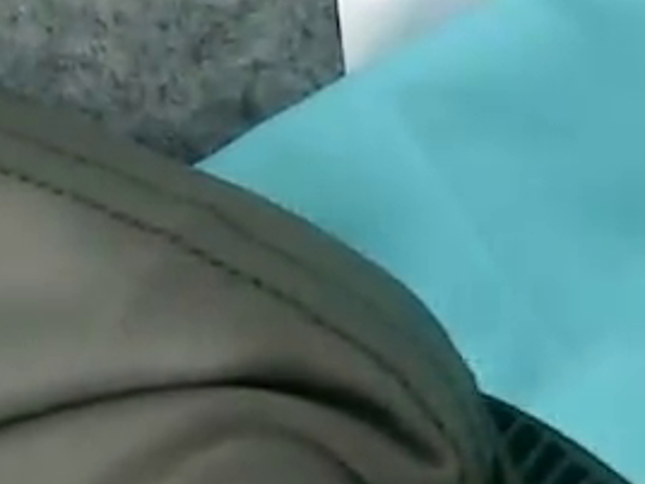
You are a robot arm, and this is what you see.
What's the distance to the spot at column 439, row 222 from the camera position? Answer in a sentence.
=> I'd estimate 14.8cm.
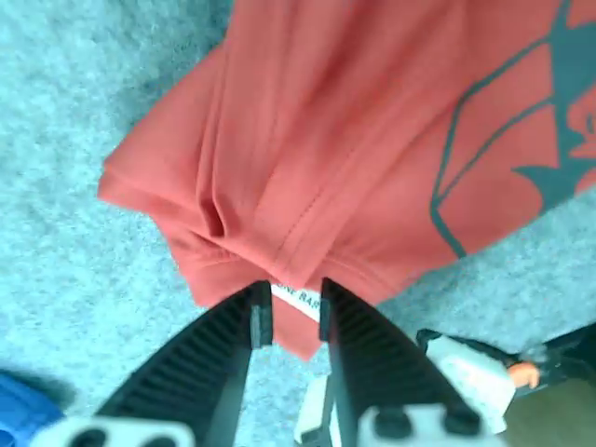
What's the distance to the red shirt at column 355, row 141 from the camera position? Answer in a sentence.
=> I'd estimate 14.9cm.
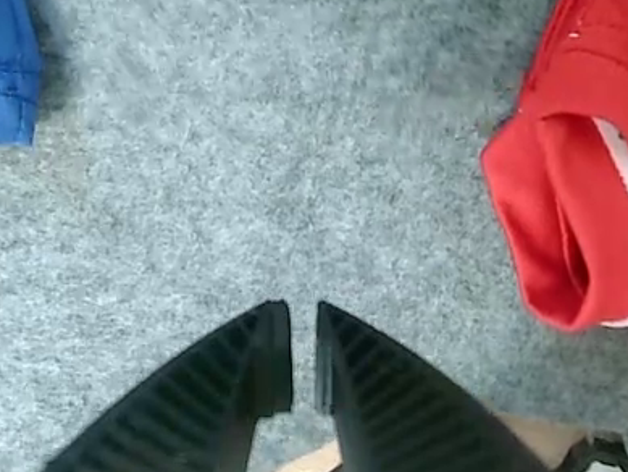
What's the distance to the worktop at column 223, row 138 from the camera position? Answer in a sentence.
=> I'd estimate 15.5cm.
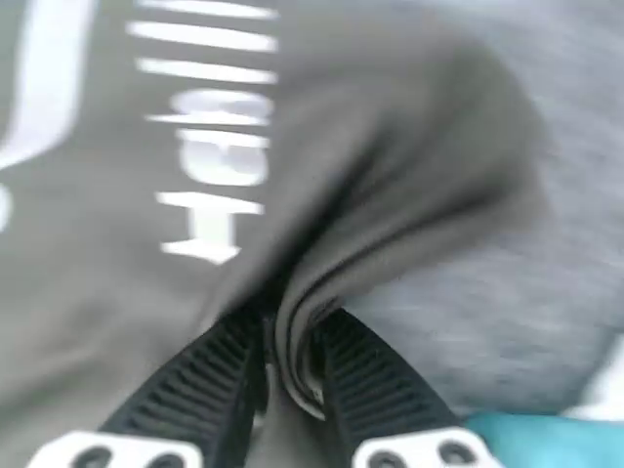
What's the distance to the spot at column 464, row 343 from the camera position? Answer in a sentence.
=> I'd estimate 14.0cm.
